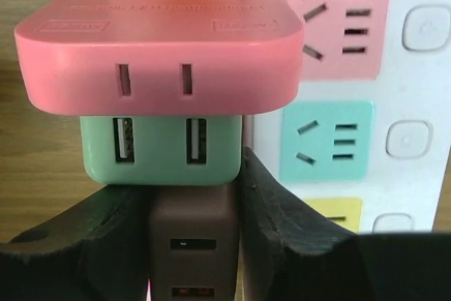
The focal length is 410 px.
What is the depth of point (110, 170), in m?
0.10
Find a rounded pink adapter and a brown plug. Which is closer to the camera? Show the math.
Rounded pink adapter: pixel (158, 57), depth ≈ 8.4 cm
Brown plug: pixel (194, 269), depth ≈ 11.2 cm
Comparison: 8.4 < 11.2
Answer: rounded pink adapter
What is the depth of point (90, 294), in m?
0.07
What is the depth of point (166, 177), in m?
0.10
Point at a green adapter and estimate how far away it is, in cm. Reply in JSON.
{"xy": [163, 150], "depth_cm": 10.3}
